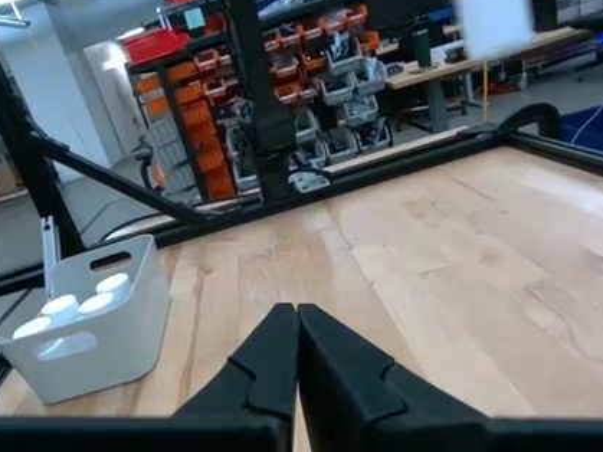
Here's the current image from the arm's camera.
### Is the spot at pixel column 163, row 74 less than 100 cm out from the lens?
no

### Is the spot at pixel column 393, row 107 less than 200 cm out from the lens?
no

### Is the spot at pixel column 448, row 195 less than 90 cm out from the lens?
yes

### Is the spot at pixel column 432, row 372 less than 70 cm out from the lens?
yes

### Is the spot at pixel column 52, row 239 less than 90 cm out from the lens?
yes

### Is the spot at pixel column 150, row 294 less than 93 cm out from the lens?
yes

